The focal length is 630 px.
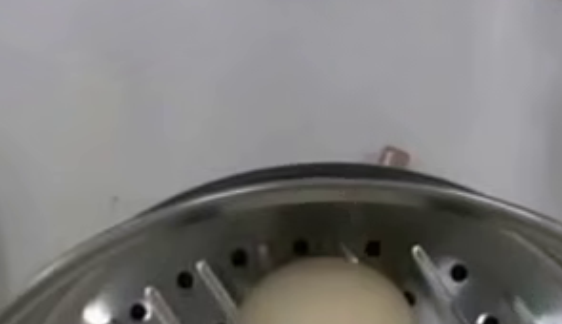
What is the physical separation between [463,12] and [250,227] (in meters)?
0.22

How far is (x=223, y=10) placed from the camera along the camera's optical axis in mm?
386

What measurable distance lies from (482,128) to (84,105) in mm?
243

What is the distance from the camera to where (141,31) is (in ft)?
1.26

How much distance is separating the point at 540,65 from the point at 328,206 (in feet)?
0.68

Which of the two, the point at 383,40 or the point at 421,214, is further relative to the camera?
the point at 383,40

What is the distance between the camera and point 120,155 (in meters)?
0.39

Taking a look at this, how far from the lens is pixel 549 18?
387 mm

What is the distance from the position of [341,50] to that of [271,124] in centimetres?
6.2

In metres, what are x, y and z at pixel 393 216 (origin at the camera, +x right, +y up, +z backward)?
(0.046, -0.023, -0.257)

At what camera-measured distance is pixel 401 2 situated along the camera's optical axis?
0.39m

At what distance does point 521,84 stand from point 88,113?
264 millimetres

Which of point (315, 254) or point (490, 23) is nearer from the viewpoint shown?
point (315, 254)

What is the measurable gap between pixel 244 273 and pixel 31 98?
212 millimetres

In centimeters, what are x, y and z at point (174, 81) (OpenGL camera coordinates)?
(-6.4, 4.8, -38.7)

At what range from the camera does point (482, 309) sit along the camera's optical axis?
0.841 ft

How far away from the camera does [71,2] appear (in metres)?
0.38

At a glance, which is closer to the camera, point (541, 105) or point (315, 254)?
point (315, 254)

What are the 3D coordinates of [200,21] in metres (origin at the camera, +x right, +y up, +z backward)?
(-0.047, 0.082, -0.386)

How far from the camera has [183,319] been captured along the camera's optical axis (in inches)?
9.86

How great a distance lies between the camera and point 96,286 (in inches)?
9.58
